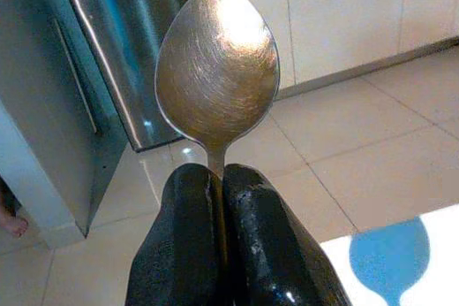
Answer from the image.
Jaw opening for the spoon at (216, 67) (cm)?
I'd say 4.5 cm.
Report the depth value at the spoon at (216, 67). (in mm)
Maybe 122 mm.
